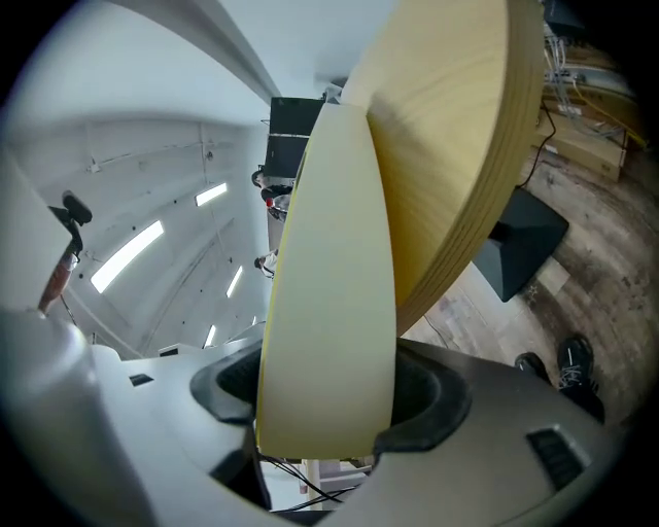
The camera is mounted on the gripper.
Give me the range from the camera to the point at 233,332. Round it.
17 feet

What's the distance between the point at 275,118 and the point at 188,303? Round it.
13 feet

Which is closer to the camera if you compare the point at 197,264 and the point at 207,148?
The point at 207,148

